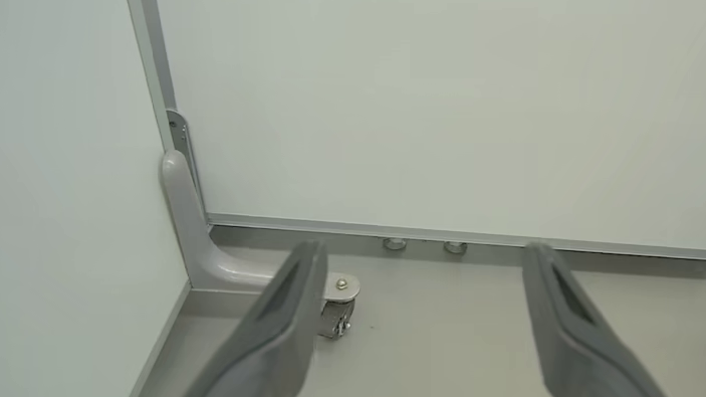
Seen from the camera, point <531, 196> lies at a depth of 26.1 inches.
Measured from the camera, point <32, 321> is 13.6 inches away.
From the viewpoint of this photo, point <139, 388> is 19.7 inches away.
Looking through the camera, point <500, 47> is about 21.7 inches away.
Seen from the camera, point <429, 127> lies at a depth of 24.2 inches.
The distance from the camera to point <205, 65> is 23.5 inches.
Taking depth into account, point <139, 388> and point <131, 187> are 8.0 inches apart.
